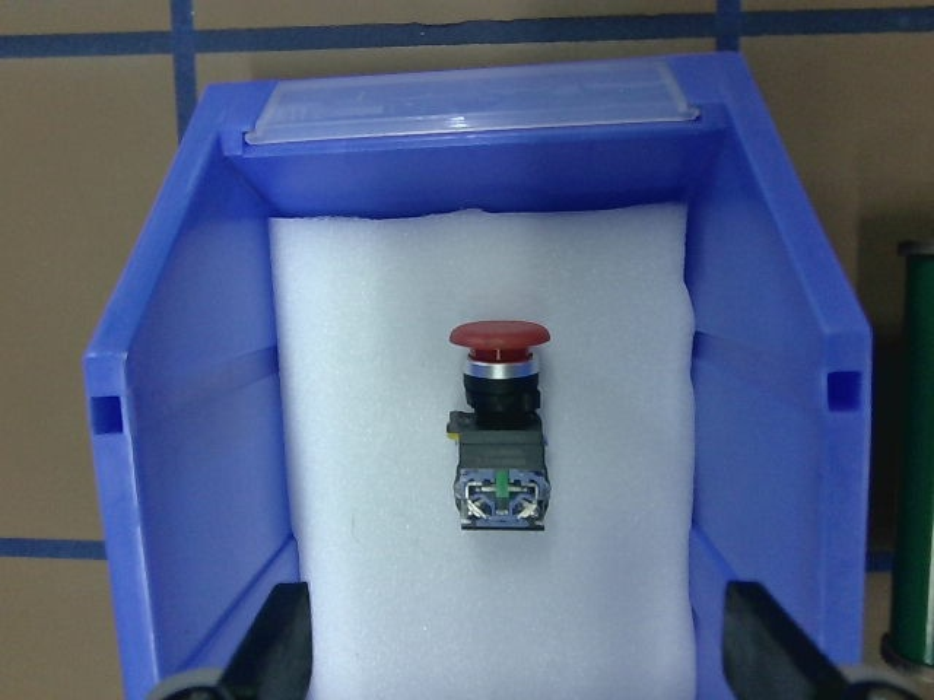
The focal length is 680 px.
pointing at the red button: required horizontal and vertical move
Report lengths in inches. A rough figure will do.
0 inches to the left and 2 inches up, then it's aligned.
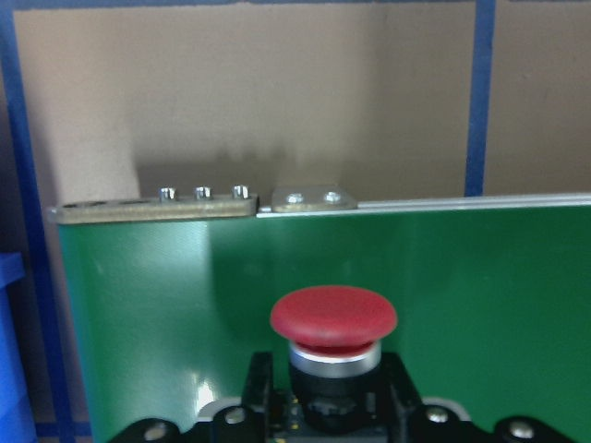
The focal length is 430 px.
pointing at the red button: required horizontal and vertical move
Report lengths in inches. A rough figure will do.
0 inches to the left and 1 inch up, then it's aligned.
